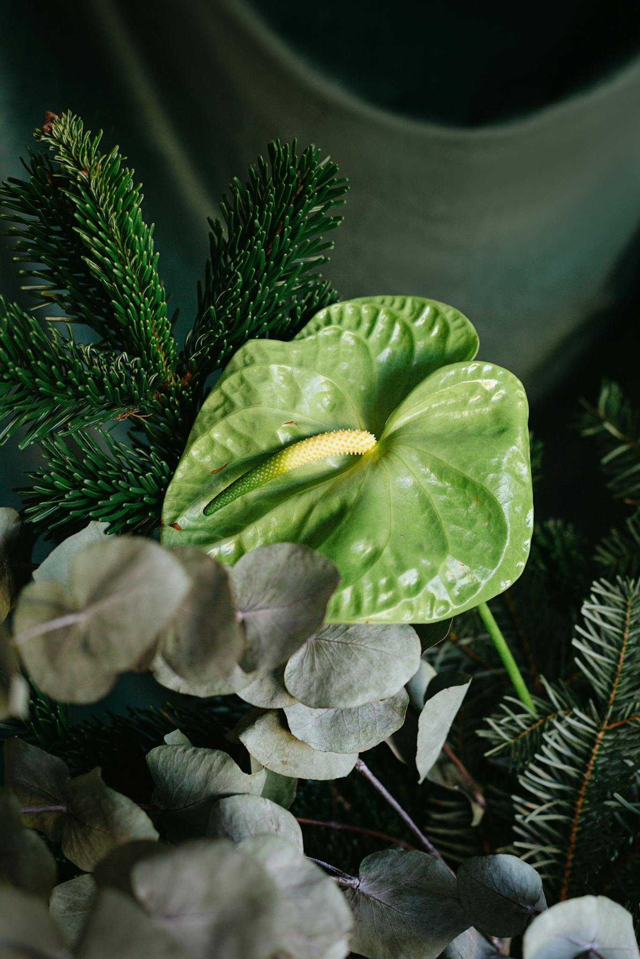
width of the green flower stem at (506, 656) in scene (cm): 0.5
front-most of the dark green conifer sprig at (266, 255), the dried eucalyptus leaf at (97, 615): dried eucalyptus leaf
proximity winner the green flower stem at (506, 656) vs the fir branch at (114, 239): fir branch
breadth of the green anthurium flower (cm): 11.0
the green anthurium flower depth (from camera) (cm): 29.5
